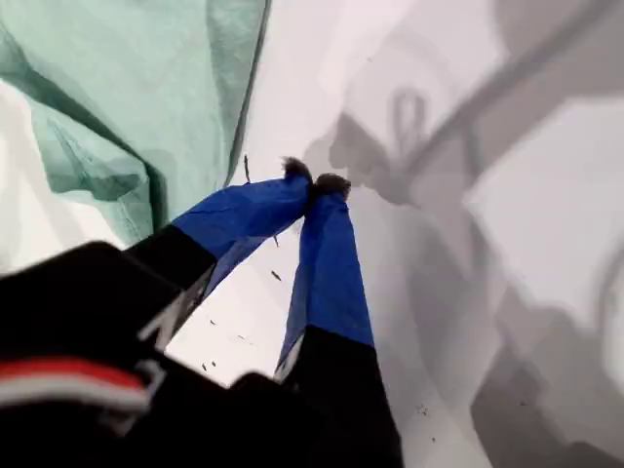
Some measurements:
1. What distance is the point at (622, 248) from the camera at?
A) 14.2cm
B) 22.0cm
A
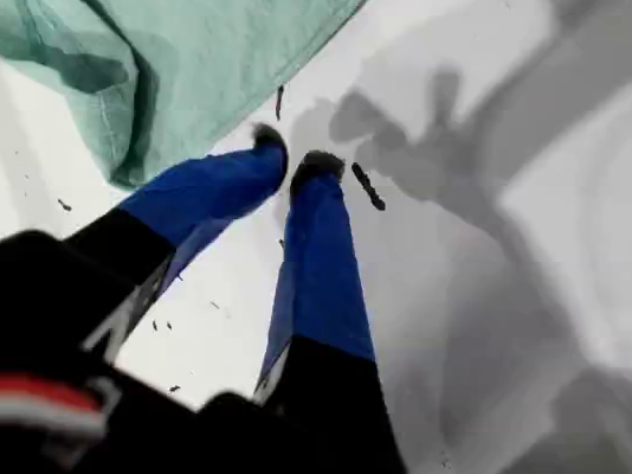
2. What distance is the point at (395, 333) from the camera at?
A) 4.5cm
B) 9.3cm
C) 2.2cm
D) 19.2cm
D
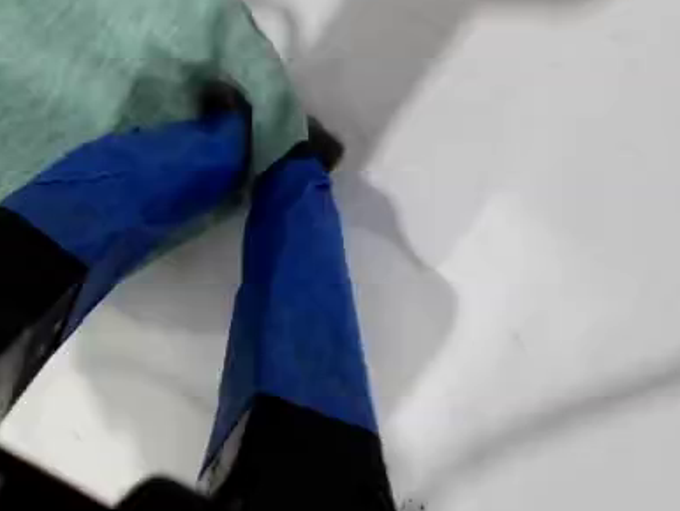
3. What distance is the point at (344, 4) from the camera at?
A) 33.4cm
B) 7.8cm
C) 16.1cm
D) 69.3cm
C
